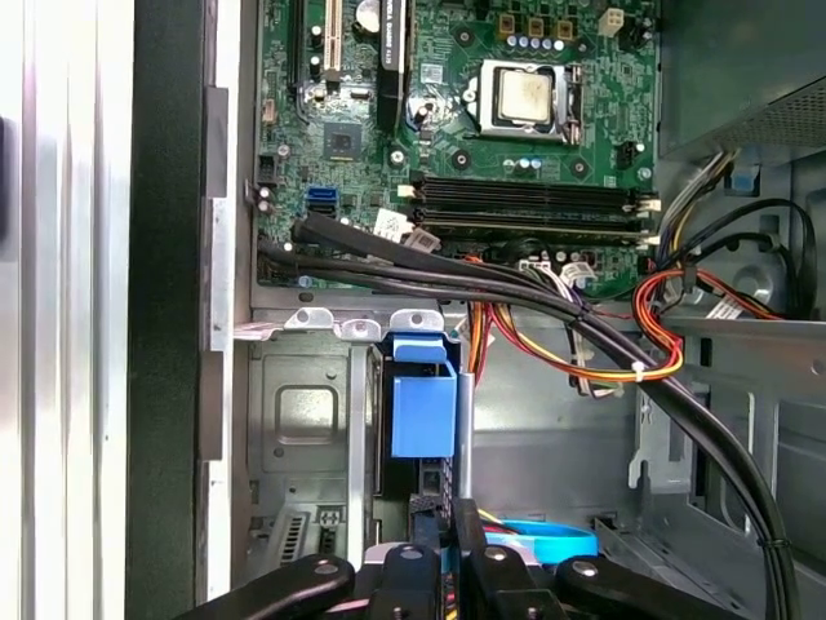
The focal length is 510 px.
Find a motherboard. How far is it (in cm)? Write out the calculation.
Location: (485, 125)
Endpoints: (257, 147), (653, 147)
Apparent size = 653 - 257 = 396 px
Actual size ≈ 24.4 cm
Distance = focal length × actual size / apparent size = 510 × 24.4 / 396 = 31.4 cm
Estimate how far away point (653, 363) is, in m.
0.242
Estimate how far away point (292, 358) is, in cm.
31.0
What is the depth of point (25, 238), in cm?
29.5
